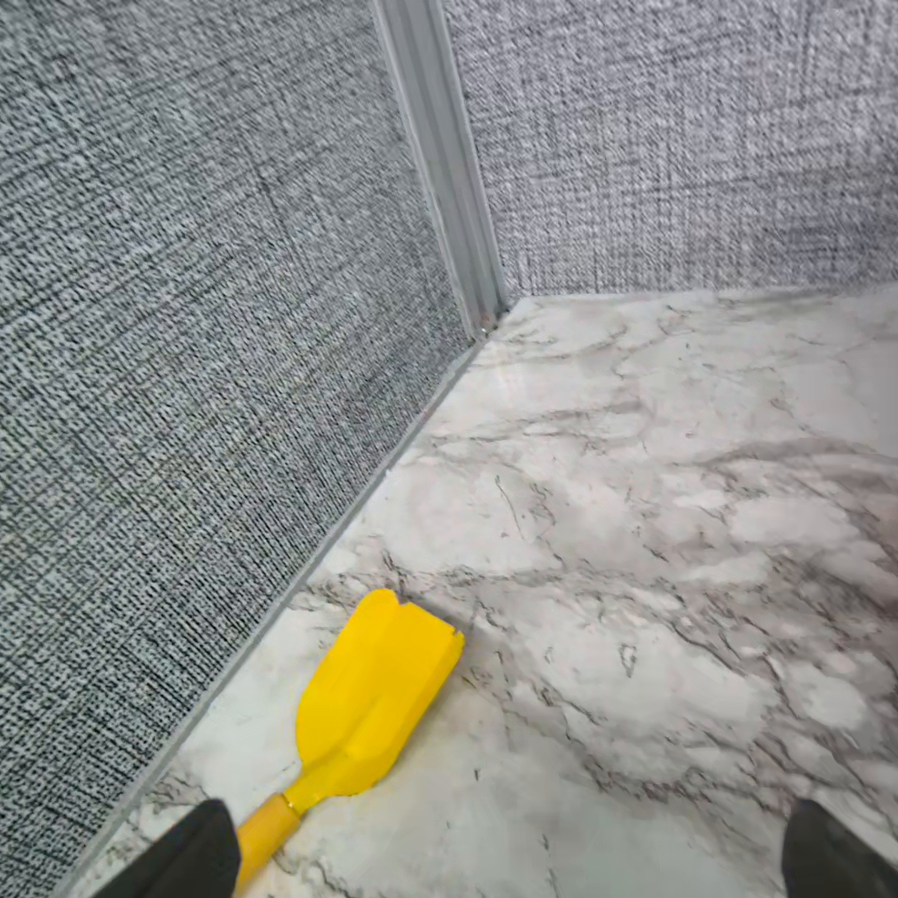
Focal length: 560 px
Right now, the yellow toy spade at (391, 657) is 7.2 inches from the gripper tips.
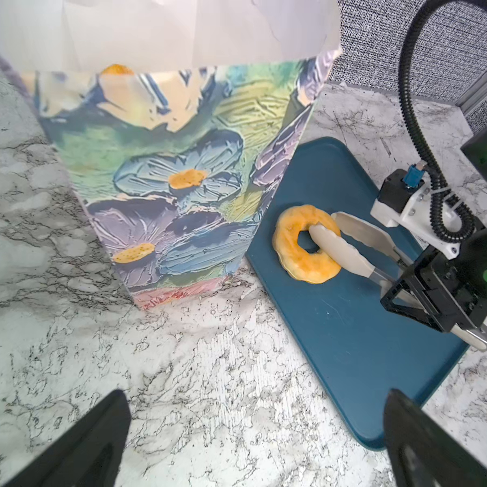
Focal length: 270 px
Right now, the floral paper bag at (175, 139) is 3.8 inches from the gripper tips.
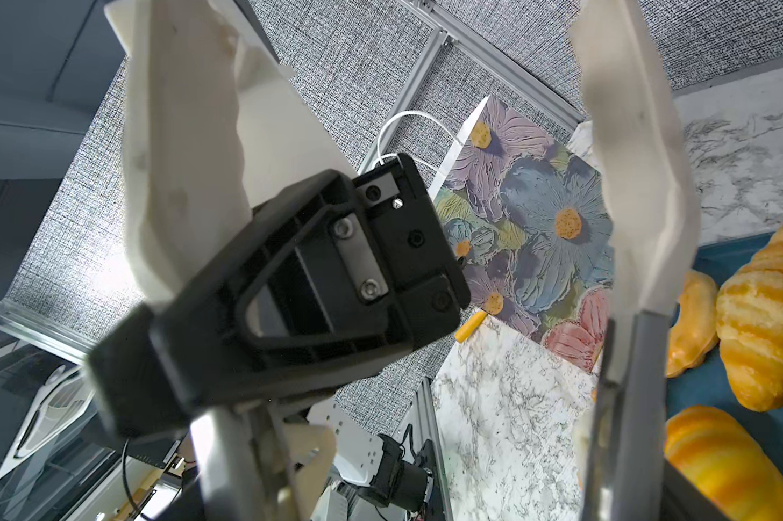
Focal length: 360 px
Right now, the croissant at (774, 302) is 11.0 inches from the gripper tips.
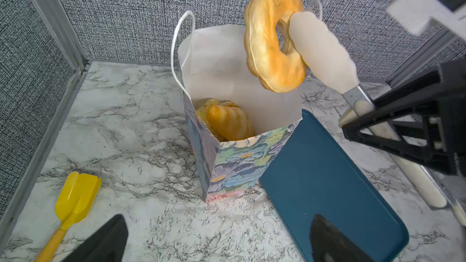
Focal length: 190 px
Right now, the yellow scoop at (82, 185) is 16.2 inches from the gripper tips.
